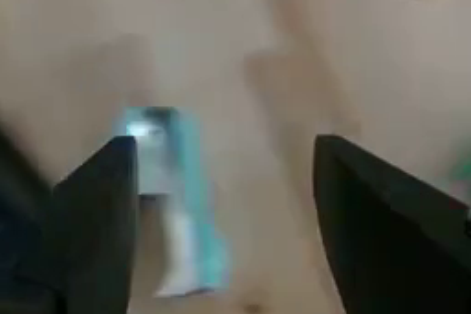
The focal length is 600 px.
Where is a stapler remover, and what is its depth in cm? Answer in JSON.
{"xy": [176, 221], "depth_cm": 15.7}
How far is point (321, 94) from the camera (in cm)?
18.4
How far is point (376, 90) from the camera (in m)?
0.183
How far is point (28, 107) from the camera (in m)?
0.200
